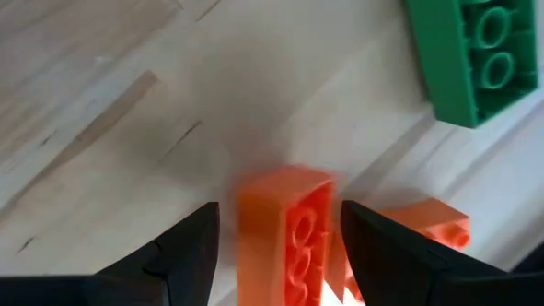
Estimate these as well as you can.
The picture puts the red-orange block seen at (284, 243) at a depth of 10.0 centimetres.
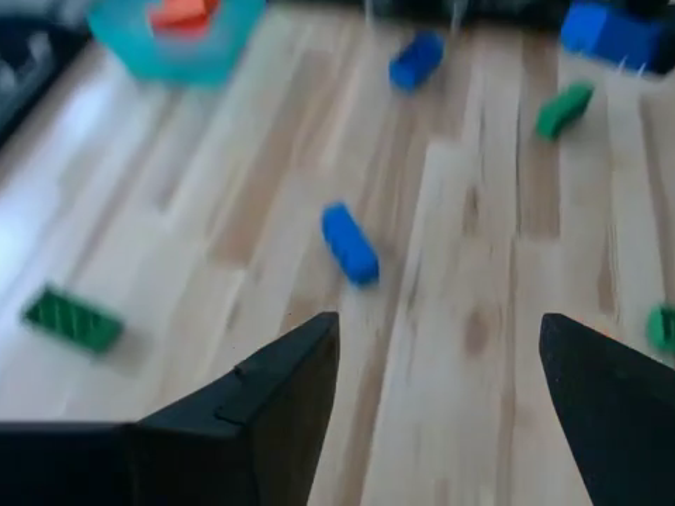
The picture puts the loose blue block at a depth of 36.5 centimetres.
